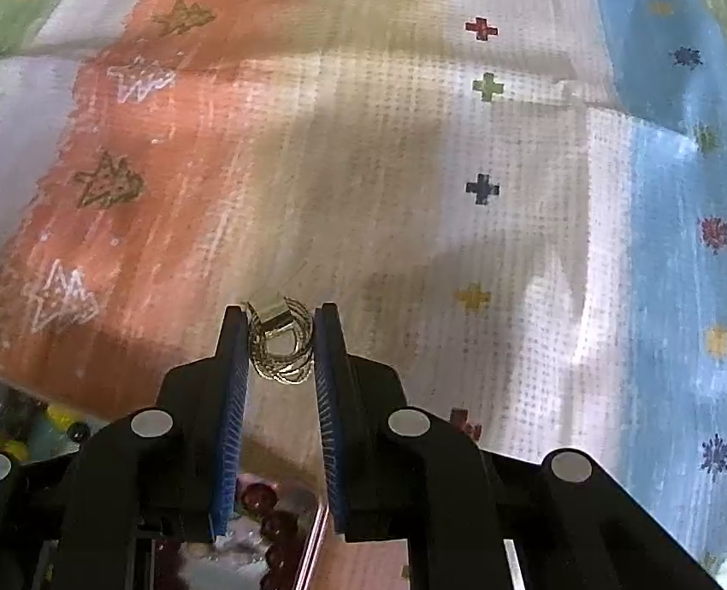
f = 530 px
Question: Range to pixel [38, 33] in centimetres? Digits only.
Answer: 27.6

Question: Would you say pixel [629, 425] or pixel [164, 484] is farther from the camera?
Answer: pixel [629, 425]

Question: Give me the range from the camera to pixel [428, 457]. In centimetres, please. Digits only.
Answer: 7.7

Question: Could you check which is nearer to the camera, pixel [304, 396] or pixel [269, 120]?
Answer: pixel [304, 396]

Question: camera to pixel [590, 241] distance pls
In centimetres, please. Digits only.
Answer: 23.3

